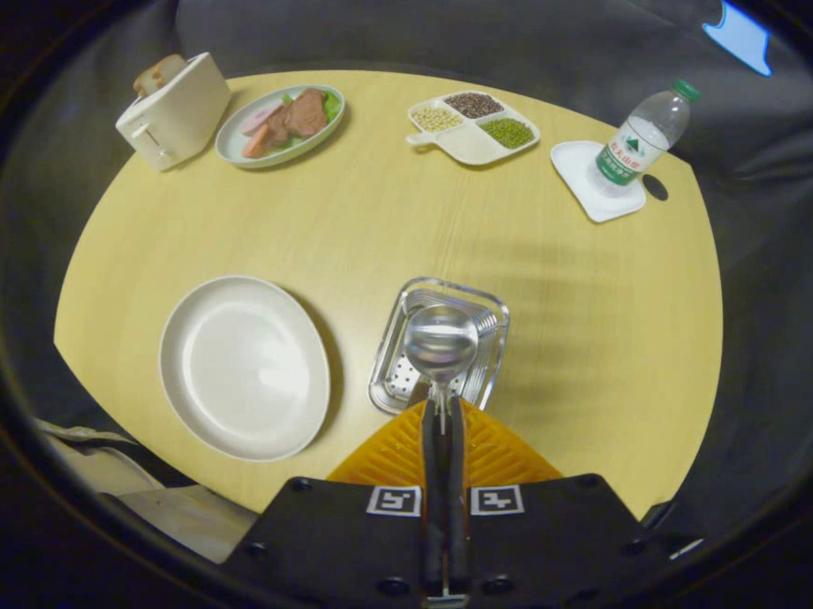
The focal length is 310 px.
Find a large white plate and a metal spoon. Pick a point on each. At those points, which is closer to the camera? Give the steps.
Large white plate: pixel (242, 364), depth ≈ 25.5 cm
Metal spoon: pixel (438, 334), depth ≈ 16.4 cm
Compare the depths: 16.4 < 25.5
Answer: metal spoon
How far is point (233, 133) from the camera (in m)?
0.347
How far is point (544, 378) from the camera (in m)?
0.290
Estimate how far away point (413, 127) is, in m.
0.388
